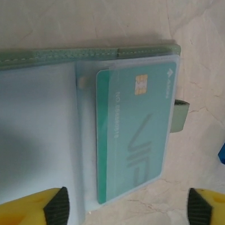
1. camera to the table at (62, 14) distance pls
I'd estimate 9.7 centimeters.
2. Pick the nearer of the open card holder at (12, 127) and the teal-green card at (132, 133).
Pretty sure it's the open card holder.
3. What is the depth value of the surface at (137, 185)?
Roughly 15.4 centimeters.
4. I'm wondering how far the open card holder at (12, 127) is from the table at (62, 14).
My estimate is 5.2 centimeters.
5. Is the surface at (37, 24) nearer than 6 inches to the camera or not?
Yes
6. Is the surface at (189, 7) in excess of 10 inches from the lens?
No
